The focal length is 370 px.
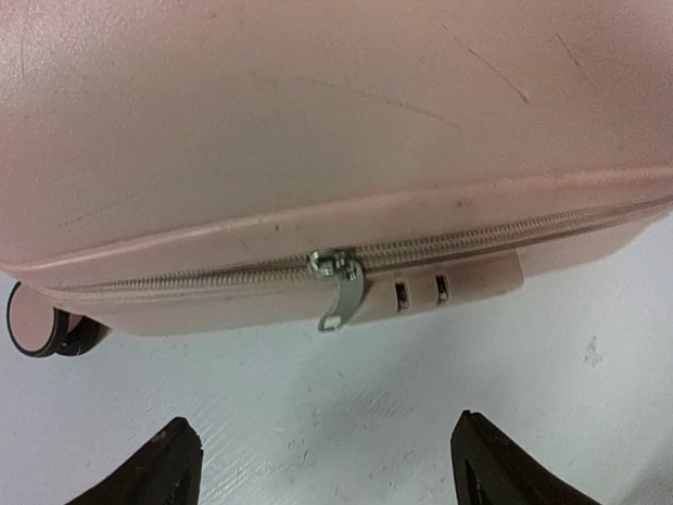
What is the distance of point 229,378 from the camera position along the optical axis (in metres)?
0.21

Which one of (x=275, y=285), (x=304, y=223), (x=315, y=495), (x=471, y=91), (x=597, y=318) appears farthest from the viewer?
(x=597, y=318)

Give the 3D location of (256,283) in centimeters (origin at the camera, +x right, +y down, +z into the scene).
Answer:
(-2.7, 1.1, 12.3)

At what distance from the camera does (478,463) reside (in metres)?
0.08

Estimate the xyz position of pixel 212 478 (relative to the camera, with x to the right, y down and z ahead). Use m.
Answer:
(-0.072, 0.133, 0.183)

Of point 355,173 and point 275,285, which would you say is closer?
point 355,173

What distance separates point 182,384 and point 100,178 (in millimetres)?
167

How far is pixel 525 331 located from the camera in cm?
21.7

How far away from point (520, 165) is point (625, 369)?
207mm

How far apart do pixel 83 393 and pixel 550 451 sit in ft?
1.01

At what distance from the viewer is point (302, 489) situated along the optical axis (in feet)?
0.59

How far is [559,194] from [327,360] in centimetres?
15.8

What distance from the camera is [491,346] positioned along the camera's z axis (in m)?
0.21

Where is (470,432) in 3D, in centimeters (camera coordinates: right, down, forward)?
(3.5, 4.7, 8.6)

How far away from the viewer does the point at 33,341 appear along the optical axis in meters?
0.18

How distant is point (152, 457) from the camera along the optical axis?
0.07 meters

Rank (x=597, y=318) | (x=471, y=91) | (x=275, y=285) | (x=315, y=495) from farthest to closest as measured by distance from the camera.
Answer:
1. (x=597, y=318)
2. (x=315, y=495)
3. (x=275, y=285)
4. (x=471, y=91)

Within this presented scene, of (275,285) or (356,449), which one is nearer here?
(275,285)

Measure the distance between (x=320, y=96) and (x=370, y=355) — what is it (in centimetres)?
17.0

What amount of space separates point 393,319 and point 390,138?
6.10 inches

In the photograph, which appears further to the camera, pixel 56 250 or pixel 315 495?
pixel 315 495

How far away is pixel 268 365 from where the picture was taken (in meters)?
0.22

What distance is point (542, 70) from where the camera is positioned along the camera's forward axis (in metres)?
0.08
